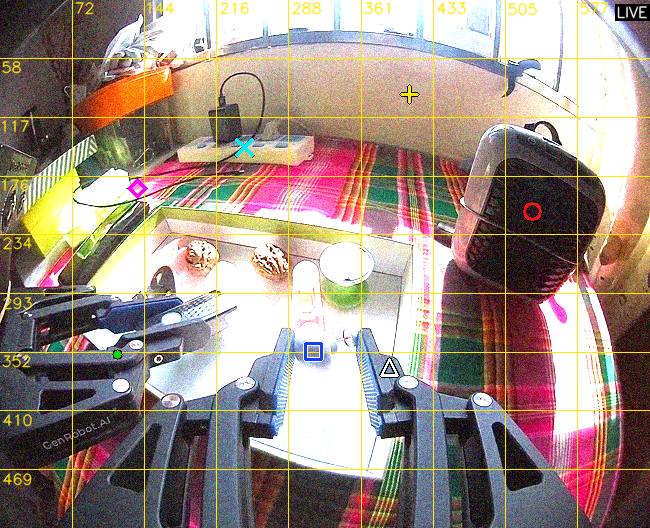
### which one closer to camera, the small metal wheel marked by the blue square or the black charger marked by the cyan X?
the small metal wheel

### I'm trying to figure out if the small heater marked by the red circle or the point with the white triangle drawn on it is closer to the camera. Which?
the point with the white triangle drawn on it

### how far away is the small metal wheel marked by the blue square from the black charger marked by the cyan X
about 350 millimetres

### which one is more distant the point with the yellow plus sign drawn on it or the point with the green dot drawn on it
the point with the yellow plus sign drawn on it

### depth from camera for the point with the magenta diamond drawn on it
about 328 millimetres

